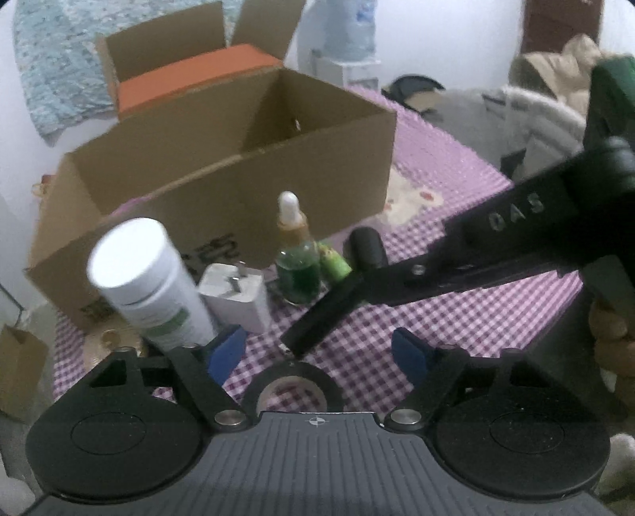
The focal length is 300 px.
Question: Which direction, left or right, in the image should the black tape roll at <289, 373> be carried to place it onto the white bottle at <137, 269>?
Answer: left

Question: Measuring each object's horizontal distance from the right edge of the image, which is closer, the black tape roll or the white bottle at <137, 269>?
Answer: the black tape roll

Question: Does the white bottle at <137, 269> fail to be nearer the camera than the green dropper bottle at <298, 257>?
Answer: no

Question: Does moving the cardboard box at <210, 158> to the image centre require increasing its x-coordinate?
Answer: yes

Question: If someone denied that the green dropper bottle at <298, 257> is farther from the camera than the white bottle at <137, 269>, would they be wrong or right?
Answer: wrong

